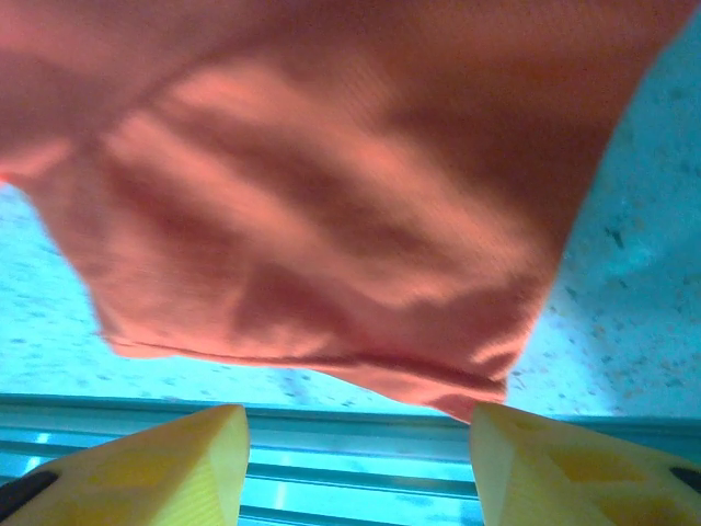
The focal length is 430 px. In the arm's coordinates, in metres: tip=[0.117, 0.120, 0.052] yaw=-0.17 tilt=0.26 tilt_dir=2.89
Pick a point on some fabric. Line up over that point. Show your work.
Fabric: pixel (336, 189)
Going straight down, the gripper lands at: (391, 330)
Offset right in the image: about -0.016 m
Offset up in the image: about 0.042 m
Image right, in the arm's axes = (cos(yaw), sin(yaw)) = (cos(-0.17), sin(-0.17)) = (0.986, -0.169)
Image up, in the arm's axes = (-sin(yaw), cos(yaw)) = (0.169, 0.986)
Move = offset right * image right + offset up * image up = -0.016 * (0.986, -0.169) + 0.042 * (0.169, 0.986) = (-0.009, 0.044) m
New position = tip + move = (0.117, 0.120) + (-0.009, 0.044) = (0.108, 0.164) m
Length of the move = sqrt((-0.009)^2 + 0.044^2) = 0.045 m
Lined up already (within 0.02 m)? 0.045 >= 0.02, so no
